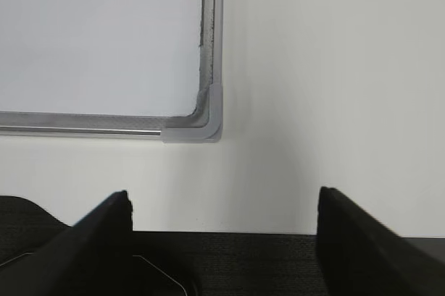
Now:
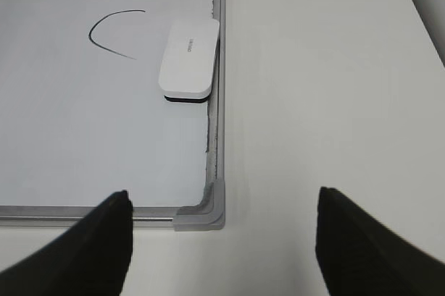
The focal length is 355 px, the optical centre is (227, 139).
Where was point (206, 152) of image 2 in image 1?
[200, 46]
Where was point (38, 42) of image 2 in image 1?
out of view
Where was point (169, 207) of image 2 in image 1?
[157, 117]
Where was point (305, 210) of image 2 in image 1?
[314, 122]
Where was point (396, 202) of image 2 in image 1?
[420, 114]
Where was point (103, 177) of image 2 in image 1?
[74, 75]
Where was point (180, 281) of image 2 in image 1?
[172, 197]
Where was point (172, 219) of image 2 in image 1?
[160, 133]
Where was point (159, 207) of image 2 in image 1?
[145, 116]
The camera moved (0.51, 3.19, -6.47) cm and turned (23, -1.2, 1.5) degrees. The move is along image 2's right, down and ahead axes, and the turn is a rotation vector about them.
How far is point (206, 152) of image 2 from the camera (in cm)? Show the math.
Match in image 1: (200, 46)
Lens distortion: small
With the camera's turn undone = (200, 46) rotated by (-23, 1.2, -1.5) degrees = (208, 192)
Shift in y = 192 - 152 = 40 px
Pixels from centre = 192 - 139 = 53 px
Depth = (focal length · move down - pixels from centre · move ahead) / shift = (355 · 3.19 - 53 · (-6.47)) / 40 = (1132.45 - (-342.91)) / 40 = 1475.36 / 40 = 36.9 cm
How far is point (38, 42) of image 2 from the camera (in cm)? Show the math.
Match in image 1: out of view, so can't triangulate
Estimated depth ≈ 47.7 cm
